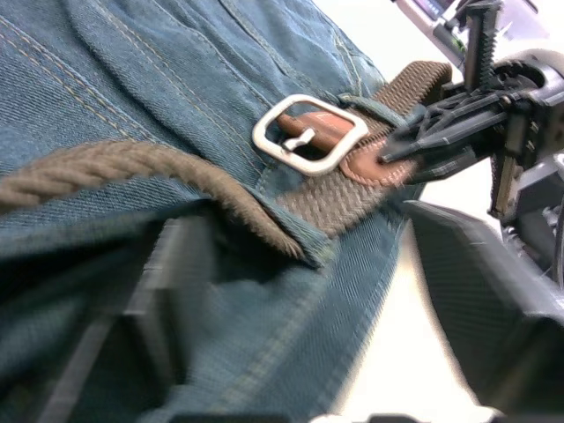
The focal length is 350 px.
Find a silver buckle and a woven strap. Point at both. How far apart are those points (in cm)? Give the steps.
Silver buckle: pixel (312, 167), depth ≈ 15.9 cm
Woven strap: pixel (331, 202), depth ≈ 15.7 cm
Gap in the image plane ≈ 1.8 cm
Depth gap = 15.9 - 15.7 = 0.2 cm
Distance = √(gap in the image plane² + depth gap²) = √(1.8² + 0.2²) = 1.8 cm
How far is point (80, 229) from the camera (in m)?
0.094
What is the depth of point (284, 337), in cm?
11.6
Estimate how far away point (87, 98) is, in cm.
12.9
